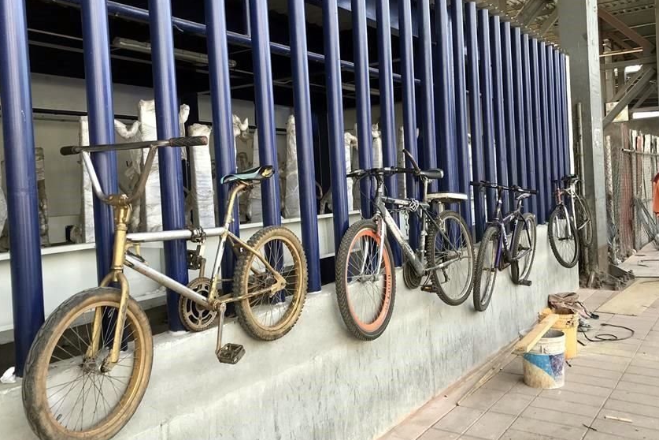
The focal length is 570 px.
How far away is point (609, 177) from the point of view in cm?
973

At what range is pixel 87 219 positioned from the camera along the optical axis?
12.6ft

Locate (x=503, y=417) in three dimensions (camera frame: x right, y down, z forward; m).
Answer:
(1.23, 1.39, 4.05)

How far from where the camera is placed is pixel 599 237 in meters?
8.54

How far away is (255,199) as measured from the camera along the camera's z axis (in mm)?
5977

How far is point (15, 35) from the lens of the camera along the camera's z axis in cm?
215

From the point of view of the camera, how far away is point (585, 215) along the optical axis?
7.75 metres

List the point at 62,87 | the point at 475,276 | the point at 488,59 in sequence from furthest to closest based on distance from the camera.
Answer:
1. the point at 62,87
2. the point at 488,59
3. the point at 475,276

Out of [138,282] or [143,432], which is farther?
[138,282]

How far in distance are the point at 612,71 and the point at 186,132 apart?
19222 millimetres

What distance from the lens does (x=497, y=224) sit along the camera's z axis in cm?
529

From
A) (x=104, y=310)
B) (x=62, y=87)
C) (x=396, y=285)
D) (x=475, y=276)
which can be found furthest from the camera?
(x=62, y=87)

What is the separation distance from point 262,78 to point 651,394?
3.71 m

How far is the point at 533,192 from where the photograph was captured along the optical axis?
6296 millimetres

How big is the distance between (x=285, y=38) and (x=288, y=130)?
2.44m

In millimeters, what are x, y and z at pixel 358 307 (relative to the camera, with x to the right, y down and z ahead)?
(186, 554, 3652)

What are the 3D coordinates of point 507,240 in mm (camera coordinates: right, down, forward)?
(1749, 205, 5609)

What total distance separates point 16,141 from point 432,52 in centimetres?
396

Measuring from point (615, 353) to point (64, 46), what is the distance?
22.2 feet

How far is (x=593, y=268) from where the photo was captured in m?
8.44

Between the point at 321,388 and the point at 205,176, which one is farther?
the point at 205,176

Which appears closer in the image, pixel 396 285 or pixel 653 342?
pixel 396 285

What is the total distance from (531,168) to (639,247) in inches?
260
